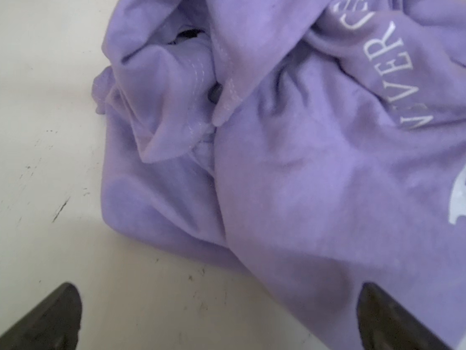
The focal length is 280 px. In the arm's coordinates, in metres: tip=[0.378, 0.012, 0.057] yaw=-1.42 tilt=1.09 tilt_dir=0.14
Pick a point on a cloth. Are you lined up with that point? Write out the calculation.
Cloth: pixel (320, 149)
Going straight down, the gripper lands at: (215, 316)
Offset right in the image: about 0.042 m
Offset up in the image: about 0.048 m
Image right, in the arm's axes = (cos(yaw), sin(yaw)) = (cos(-1.42), sin(-1.42)) = (0.150, -0.989)
Image up, in the arm's axes = (-sin(yaw), cos(yaw)) = (0.989, 0.150)
Move = offset right * image right + offset up * image up = 0.042 * (0.150, -0.989) + 0.048 * (0.989, 0.150) = (0.054, -0.034) m
New position = tip + move = (0.378, 0.012) + (0.054, -0.034) = (0.432, -0.022) m
Length of the move = sqrt(0.054^2 + (-0.034)^2) = 0.064 m
Lined up (within 0.02 m)? 0.064 >= 0.02, so no
